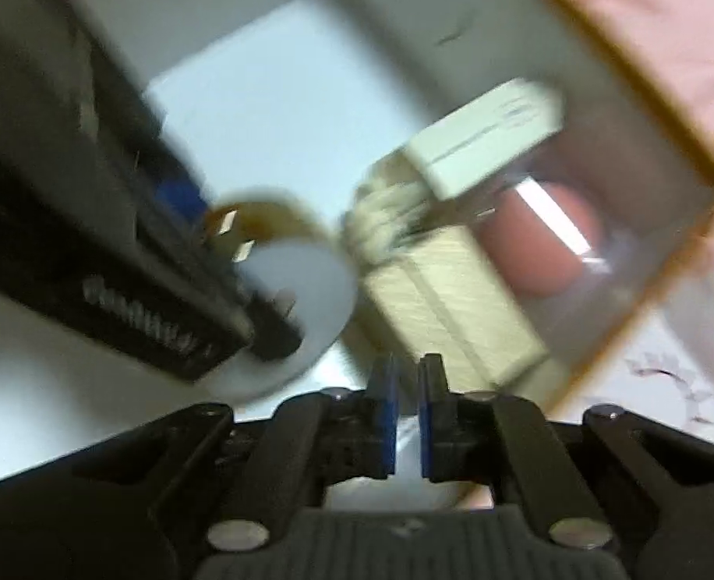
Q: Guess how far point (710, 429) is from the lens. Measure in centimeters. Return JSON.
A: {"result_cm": 24.4}
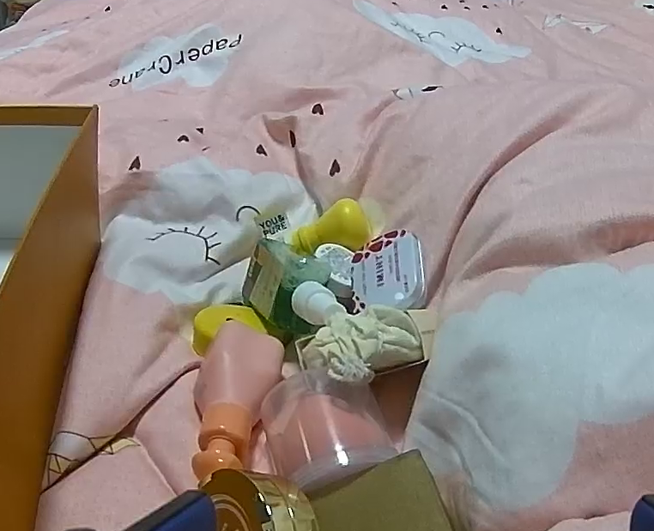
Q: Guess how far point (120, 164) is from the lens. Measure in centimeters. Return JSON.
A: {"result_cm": 50.2}
